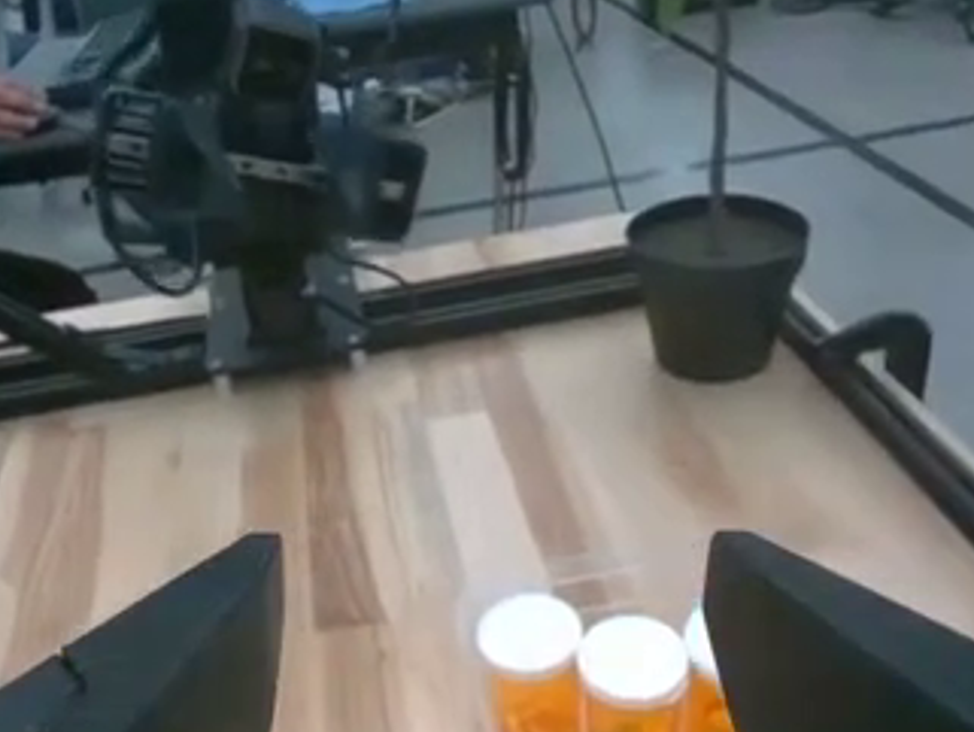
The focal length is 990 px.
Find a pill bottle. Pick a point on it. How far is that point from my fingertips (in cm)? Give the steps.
Where the fingertips would meet: pixel (500, 568), depth ≈ 10.9 cm
Pill bottle: pixel (532, 624), depth ≈ 43.1 cm
Forward = object depth − fingertip depth = 43.1 − 10.9 = 32.2 cm
Right of the fingertips ≈ 4.5 cm
Down from the fingertips ≈ 7.9 cm
Total distance = √(forward² + right² + down²) = √(32.2² + 4.5² + 7.9²) = 33.5 cm
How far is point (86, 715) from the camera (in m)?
0.064
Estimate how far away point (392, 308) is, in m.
0.810
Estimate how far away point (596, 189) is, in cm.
317.3
